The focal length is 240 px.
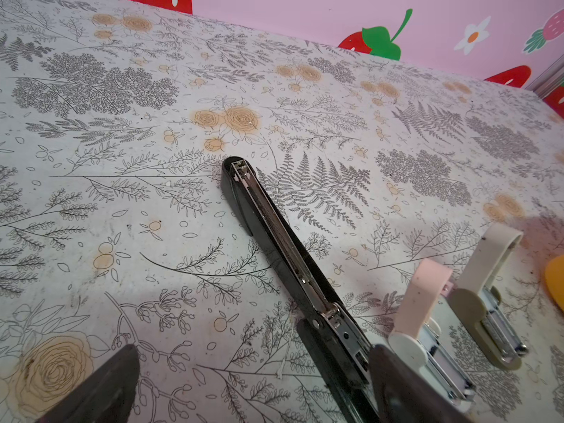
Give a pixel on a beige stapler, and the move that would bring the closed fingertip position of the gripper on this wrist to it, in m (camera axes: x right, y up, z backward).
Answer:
(483, 293), offset (0.182, -0.011, -0.128)

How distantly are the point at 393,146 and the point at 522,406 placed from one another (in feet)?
0.887

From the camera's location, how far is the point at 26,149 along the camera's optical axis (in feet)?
0.595

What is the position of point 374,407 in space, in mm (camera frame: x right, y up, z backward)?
(56, -113, -148)

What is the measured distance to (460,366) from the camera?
0.665ft

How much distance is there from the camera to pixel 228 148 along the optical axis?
0.252 meters

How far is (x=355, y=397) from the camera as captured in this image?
149 mm

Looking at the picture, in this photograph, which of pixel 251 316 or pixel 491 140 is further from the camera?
pixel 491 140

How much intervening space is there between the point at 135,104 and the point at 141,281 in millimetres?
189

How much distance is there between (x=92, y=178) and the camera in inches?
7.35

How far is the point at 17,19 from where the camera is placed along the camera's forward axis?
26.3cm

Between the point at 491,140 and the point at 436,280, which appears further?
the point at 491,140

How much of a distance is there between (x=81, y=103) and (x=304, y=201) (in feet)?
0.812

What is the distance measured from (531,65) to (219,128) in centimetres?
79.2

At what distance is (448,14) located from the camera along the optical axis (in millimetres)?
516

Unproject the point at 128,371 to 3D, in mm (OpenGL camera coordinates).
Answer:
(-55, -54, -77)

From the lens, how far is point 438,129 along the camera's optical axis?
41.3cm

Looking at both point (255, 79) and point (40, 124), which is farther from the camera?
point (255, 79)
